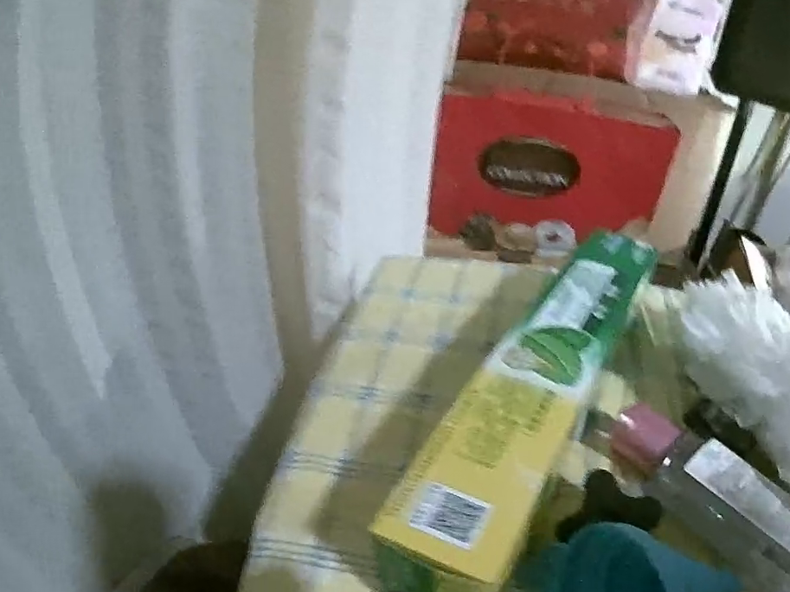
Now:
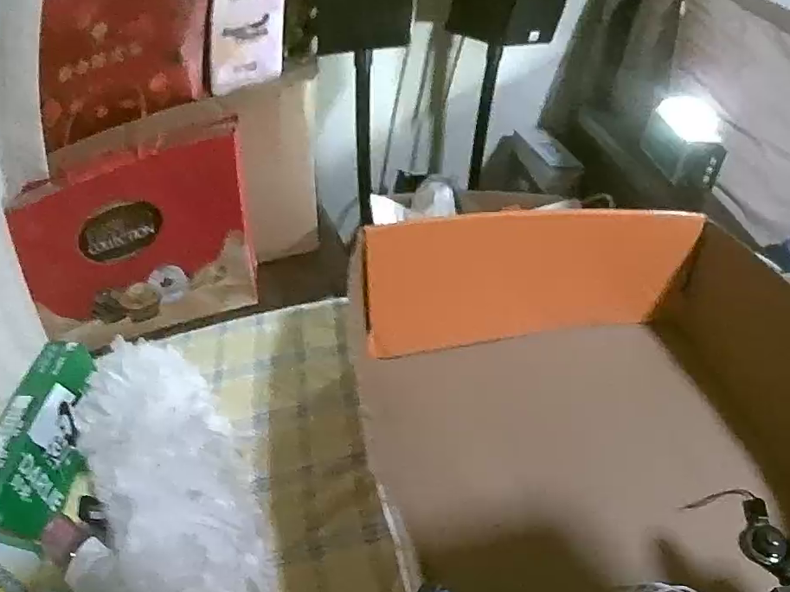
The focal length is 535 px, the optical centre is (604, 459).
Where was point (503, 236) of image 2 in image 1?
out of view
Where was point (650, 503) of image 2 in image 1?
out of view
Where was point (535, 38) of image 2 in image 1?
out of view
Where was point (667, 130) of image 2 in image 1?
out of view
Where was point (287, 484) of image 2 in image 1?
out of view
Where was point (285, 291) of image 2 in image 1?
hidden
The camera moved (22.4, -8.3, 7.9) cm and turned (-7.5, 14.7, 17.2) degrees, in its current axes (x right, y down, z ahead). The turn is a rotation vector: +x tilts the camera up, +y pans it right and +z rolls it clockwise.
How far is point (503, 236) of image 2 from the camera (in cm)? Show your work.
Same point in image 1: out of view, so can't triangulate
Depth ≈ 28.9 cm
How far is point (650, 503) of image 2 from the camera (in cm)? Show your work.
Same point in image 1: out of view, so can't triangulate
Depth ≈ 29.5 cm
